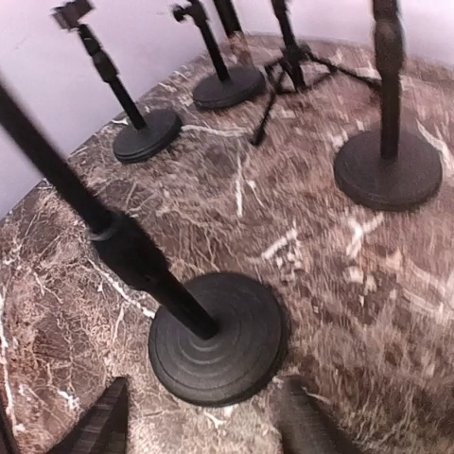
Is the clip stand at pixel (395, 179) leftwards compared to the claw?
no
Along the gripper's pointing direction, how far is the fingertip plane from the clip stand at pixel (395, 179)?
18.1 cm
